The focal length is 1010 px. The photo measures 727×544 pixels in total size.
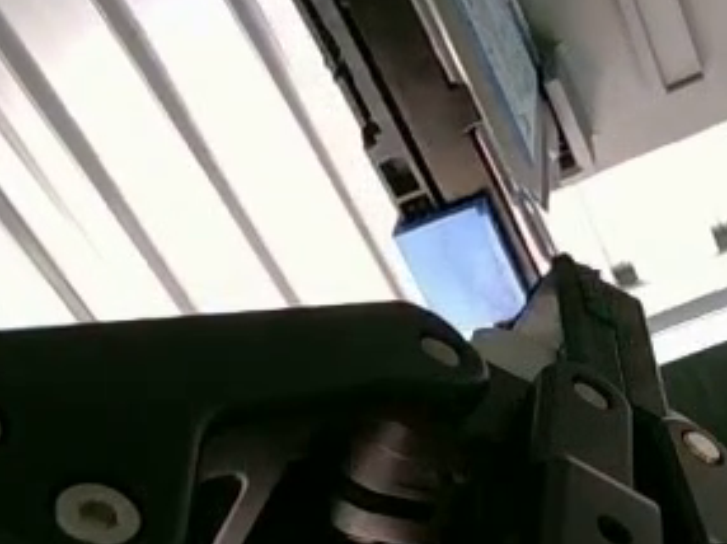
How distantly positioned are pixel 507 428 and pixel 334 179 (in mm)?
262

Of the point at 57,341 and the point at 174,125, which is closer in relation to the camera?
the point at 57,341

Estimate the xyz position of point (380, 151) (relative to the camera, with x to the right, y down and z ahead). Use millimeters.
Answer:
(4, -23, 202)

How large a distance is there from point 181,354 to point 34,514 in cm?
2.6

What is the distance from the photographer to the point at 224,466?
9.9 centimetres

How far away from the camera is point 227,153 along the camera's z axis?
37.4cm

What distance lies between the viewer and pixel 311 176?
0.37 metres

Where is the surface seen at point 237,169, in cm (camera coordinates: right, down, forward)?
(-4.3, -3.6, 37.6)

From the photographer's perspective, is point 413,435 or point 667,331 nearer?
point 413,435

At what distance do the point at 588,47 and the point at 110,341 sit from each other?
0.26m

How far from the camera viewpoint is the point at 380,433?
110 millimetres

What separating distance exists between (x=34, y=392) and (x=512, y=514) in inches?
1.84

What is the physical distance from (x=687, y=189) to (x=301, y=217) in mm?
141

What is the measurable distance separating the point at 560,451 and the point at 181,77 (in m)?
0.28

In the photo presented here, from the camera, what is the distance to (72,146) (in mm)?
380

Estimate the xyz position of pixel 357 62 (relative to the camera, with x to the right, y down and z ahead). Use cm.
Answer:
(-0.1, -3.8, 19.5)

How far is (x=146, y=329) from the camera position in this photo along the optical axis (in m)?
0.10

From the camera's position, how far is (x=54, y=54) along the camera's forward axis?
36.6 cm

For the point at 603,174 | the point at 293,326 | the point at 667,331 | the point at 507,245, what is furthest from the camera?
the point at 667,331

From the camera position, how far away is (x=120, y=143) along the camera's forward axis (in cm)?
37.7

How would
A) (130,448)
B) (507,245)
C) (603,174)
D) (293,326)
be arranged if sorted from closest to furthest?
(130,448)
(293,326)
(507,245)
(603,174)

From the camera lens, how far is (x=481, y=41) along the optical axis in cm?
22.9

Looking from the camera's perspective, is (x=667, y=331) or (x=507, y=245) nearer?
(x=507, y=245)
